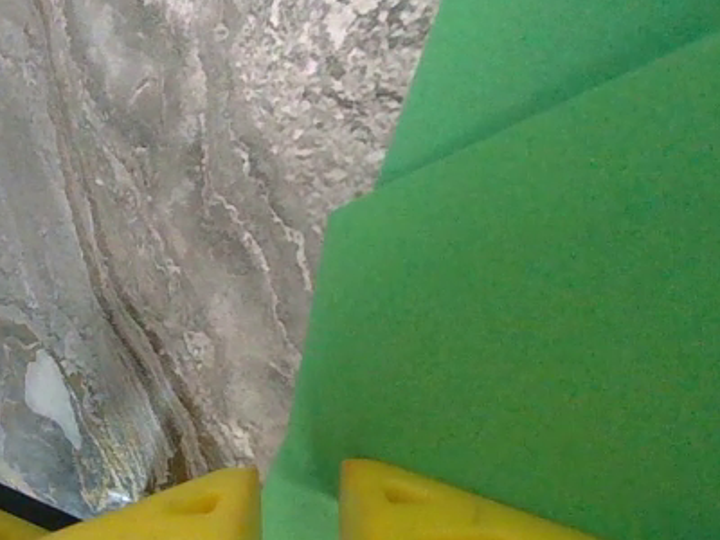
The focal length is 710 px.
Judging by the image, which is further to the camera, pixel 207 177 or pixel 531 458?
pixel 207 177

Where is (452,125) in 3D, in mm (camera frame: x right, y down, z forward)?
(10, -15, 74)

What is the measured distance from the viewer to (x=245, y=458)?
0.359 feet

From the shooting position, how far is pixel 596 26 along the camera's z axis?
0.063 meters

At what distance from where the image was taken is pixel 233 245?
10.0cm

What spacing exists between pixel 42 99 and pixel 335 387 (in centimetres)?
7.8

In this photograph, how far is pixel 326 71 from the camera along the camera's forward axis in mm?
84

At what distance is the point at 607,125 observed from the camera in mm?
63

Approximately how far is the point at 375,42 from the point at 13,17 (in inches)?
3.15

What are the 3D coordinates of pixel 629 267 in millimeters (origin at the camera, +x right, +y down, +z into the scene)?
(23, 0, 64)

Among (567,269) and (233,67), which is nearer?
(567,269)

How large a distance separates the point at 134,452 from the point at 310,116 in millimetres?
76

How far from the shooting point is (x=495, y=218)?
0.231 ft

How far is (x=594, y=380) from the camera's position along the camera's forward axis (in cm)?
6.8

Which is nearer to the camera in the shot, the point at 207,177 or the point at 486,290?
the point at 486,290

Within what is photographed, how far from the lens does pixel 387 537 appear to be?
72mm

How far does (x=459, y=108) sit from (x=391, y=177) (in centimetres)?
1.2

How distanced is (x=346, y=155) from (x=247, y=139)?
17 millimetres

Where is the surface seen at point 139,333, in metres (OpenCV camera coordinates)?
(-0.038, 0.011, 0.119)

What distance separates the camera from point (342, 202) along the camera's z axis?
0.087 m

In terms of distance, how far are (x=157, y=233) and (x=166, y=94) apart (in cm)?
2.2
